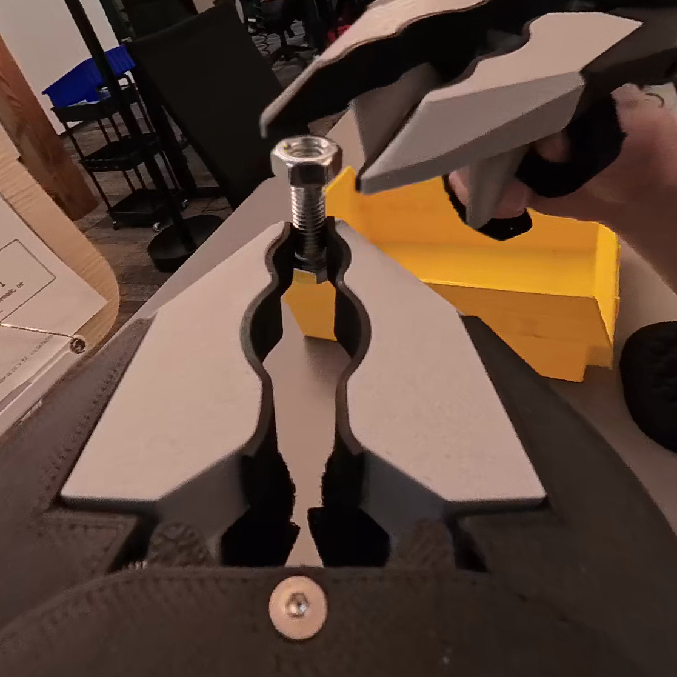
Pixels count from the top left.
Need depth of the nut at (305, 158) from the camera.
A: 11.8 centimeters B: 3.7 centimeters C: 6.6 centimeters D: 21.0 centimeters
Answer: A
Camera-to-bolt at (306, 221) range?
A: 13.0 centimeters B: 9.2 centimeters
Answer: A
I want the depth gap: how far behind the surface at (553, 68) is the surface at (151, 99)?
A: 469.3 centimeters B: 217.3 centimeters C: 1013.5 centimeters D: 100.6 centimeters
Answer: B
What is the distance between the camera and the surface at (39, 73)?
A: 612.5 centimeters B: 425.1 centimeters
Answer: B
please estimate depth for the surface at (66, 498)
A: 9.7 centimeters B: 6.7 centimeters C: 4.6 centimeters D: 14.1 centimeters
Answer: B
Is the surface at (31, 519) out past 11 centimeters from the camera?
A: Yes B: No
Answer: B
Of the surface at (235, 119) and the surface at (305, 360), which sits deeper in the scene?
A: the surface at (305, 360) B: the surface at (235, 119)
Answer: B
